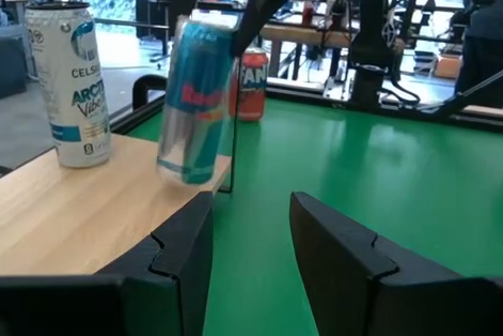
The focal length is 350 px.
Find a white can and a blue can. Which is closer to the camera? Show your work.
White can: pixel (76, 84), depth ≈ 32.4 cm
Blue can: pixel (193, 102), depth ≈ 28.3 cm
Depths: 28.3 < 32.4
Answer: blue can
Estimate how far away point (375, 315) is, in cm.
5.9
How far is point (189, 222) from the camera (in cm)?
8.2
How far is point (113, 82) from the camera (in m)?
3.81
